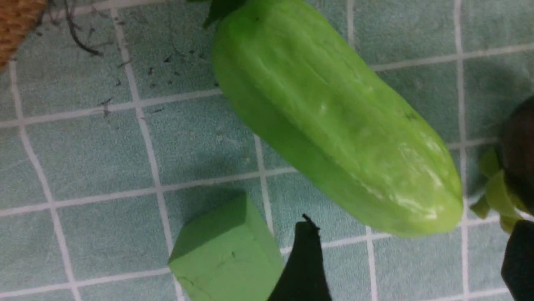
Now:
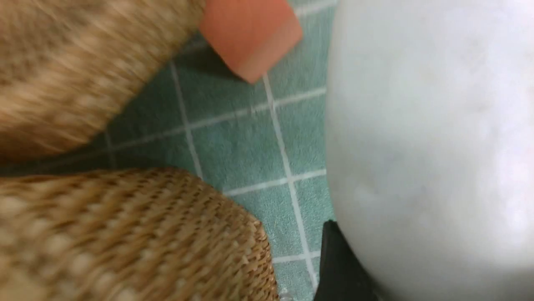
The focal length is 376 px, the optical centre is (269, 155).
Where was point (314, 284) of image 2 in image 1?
moved
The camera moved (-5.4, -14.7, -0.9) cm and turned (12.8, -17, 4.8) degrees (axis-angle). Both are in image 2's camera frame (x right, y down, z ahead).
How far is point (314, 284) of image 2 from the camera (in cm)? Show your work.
Match in image 1: it moved, so can't triangulate
Depth: about 8.4 cm
